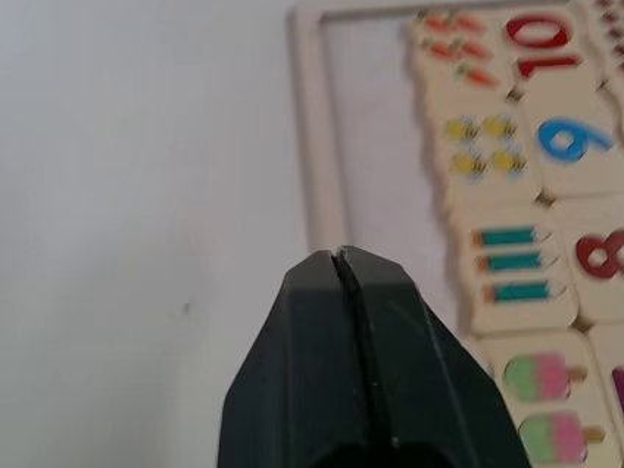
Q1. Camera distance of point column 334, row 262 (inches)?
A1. Looks like 3.7 in.

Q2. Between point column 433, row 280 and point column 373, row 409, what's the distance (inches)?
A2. Just about 3.8 in.

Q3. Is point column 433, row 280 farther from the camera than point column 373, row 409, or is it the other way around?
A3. Point column 433, row 280 is more distant.

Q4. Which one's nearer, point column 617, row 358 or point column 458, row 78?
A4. It's point column 617, row 358.

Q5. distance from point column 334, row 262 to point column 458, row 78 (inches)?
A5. roughly 4.3 in

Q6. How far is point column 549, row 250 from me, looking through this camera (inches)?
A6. About 6.2 in from the camera.

